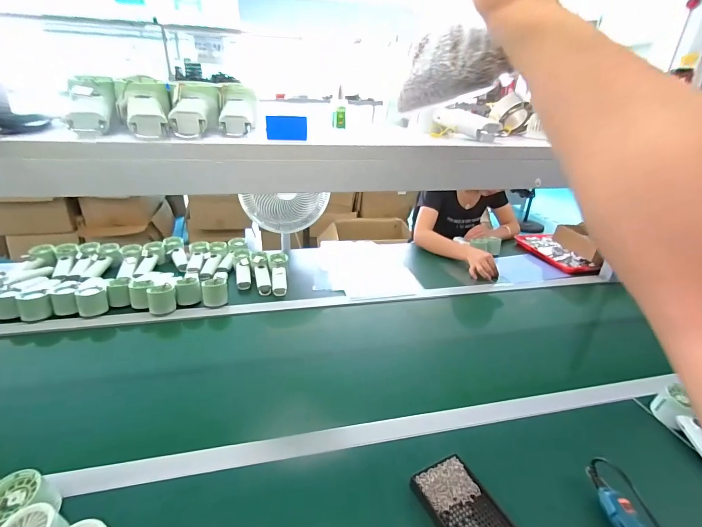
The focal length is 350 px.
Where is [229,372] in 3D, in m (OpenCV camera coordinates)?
(-0.354, 0.316, 1.005)

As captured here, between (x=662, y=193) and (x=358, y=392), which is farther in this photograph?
(x=358, y=392)

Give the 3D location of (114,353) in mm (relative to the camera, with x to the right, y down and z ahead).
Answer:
(-641, 244, 938)

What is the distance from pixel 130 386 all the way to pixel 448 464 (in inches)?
32.28

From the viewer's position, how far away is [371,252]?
1432 mm

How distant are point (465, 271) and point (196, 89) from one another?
105.7 cm

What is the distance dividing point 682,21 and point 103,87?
1419 millimetres

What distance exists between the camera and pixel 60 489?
49.9 centimetres

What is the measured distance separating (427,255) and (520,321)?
22.89 inches

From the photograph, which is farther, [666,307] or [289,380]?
[289,380]

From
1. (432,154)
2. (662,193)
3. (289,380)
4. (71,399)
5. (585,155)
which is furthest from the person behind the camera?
(432,154)

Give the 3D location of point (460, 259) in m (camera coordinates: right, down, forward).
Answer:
(0.421, -0.017, 1.335)

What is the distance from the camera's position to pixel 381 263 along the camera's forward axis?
4.528 feet

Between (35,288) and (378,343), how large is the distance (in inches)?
39.78

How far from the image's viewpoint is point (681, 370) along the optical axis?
19.5 centimetres

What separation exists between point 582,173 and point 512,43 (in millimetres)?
121

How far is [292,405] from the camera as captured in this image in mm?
1089

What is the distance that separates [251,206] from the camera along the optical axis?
131.2cm

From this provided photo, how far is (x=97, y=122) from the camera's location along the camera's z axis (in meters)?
0.394

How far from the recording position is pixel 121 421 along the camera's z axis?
34.13 inches

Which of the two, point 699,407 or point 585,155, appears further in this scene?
point 585,155

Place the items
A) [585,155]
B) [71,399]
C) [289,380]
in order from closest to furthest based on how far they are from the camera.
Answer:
[585,155]
[71,399]
[289,380]

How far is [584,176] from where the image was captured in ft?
0.803
